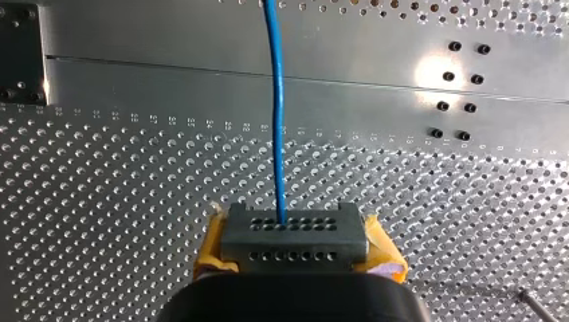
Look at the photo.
camera-to-surface at column 124, row 23 distance	406 millimetres
the surface at column 553, row 109 depth estimate	434 millimetres
the surface at column 290, row 195 camera range	463 millimetres
the surface at column 124, row 23 / the surface at column 89, row 205 distance	206 millimetres
distance the surface at column 290, row 195 to the surface at column 553, row 109	298 millimetres
